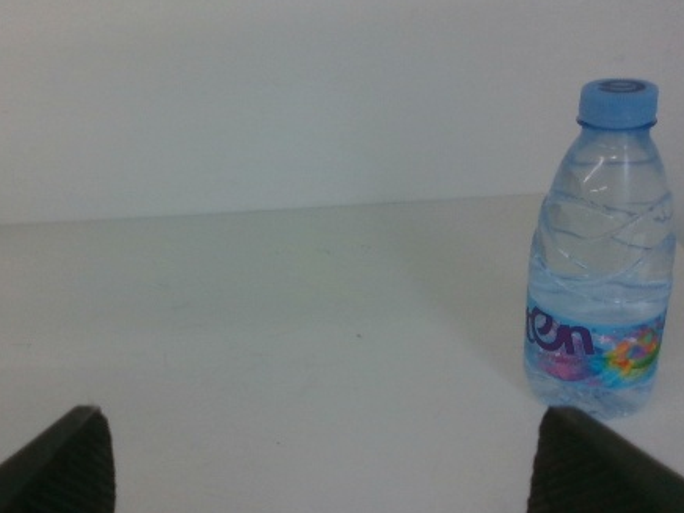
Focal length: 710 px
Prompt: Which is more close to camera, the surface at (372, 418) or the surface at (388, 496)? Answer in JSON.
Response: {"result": "surface at (388, 496)"}

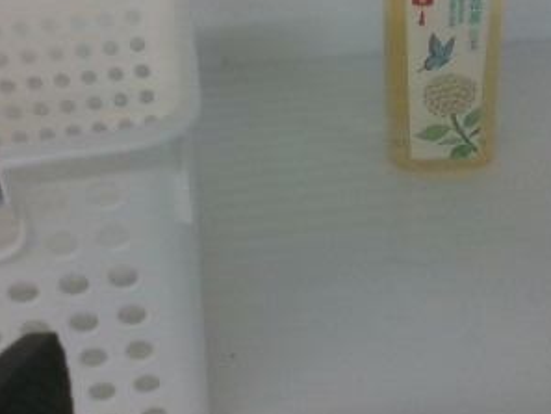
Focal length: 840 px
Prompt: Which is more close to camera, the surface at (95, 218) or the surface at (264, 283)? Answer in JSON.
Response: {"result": "surface at (95, 218)"}

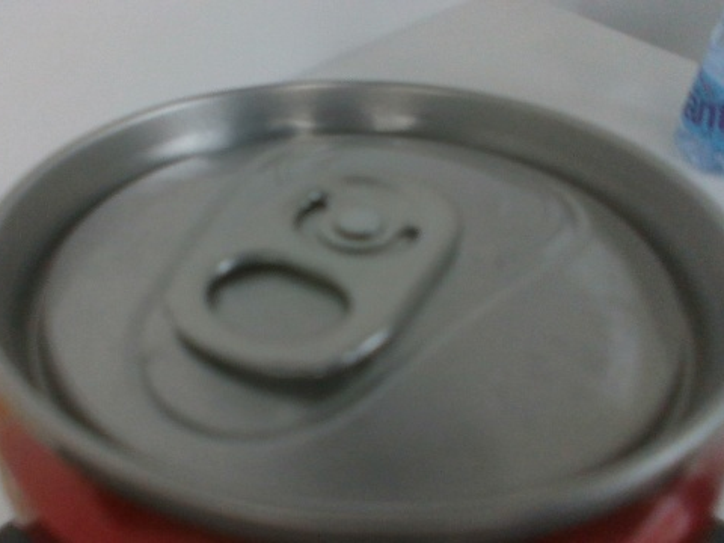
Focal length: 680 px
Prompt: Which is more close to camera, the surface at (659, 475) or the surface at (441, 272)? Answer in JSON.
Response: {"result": "surface at (659, 475)"}

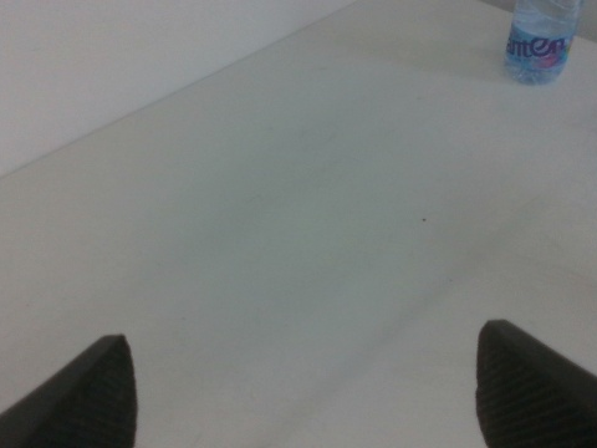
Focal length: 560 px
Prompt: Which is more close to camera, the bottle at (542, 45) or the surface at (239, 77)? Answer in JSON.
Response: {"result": "bottle at (542, 45)"}

